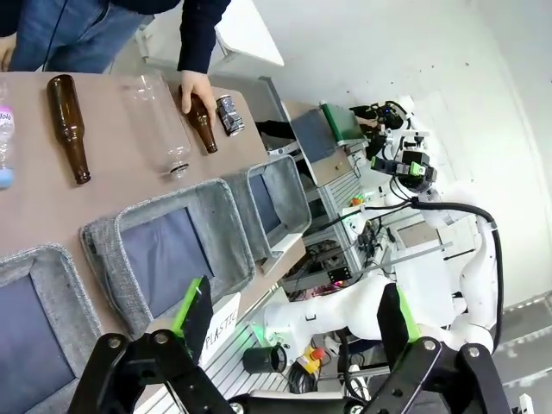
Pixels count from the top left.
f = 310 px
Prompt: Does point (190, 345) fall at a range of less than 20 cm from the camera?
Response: yes

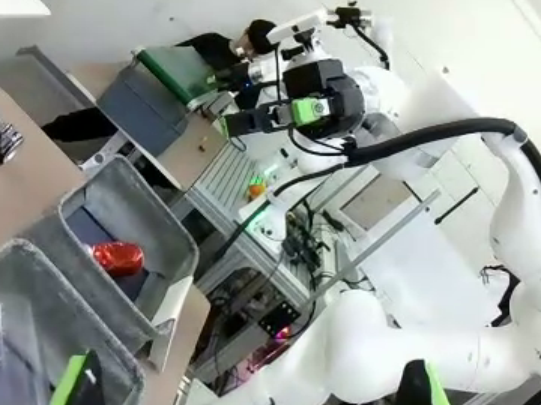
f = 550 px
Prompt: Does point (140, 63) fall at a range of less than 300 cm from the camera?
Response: yes

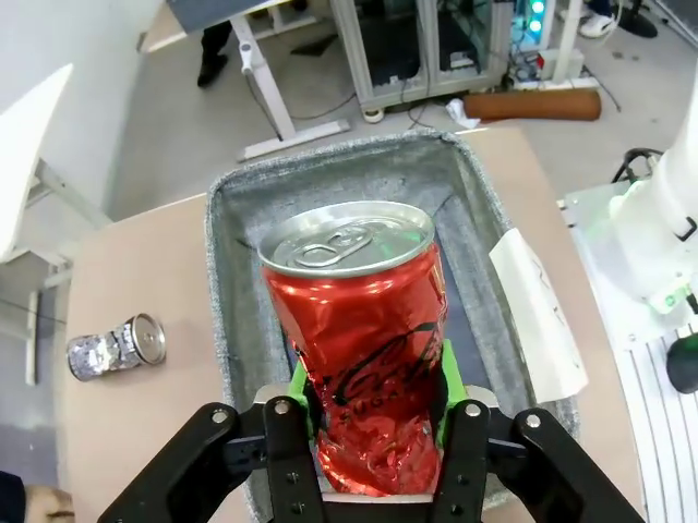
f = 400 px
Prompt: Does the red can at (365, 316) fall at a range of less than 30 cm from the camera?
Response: yes

